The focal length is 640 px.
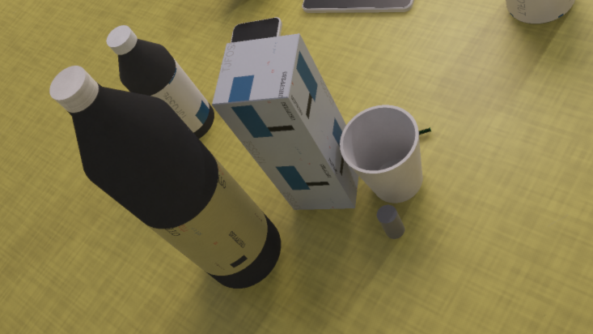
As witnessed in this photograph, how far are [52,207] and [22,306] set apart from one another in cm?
13.3

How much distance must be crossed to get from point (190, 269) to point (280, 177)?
163 mm

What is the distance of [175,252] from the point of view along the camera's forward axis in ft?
2.434

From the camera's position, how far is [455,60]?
0.741m

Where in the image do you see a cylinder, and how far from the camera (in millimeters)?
(391,221), 624 millimeters

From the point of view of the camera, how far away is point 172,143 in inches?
19.95

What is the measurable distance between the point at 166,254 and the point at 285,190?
17.5 cm

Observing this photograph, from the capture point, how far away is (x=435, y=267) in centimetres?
62.6

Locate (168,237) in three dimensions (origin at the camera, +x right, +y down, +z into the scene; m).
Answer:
(-0.116, 0.065, 0.585)

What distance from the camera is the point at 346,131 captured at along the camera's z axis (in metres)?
0.639

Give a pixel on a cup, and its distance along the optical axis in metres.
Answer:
(383, 149), 0.685 metres

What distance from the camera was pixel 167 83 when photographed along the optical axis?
73.7 centimetres

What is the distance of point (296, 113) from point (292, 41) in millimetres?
63

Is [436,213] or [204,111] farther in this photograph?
[204,111]

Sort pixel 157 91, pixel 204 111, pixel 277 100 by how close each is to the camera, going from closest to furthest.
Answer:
1. pixel 277 100
2. pixel 157 91
3. pixel 204 111

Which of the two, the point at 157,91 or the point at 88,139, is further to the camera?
the point at 157,91

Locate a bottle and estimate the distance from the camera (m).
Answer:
(167,179), 0.515 m

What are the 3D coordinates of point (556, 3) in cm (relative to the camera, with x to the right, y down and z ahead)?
(27.9, -17.5, 69.6)

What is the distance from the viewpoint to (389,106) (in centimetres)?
63.5

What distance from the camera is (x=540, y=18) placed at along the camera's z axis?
2.338 feet
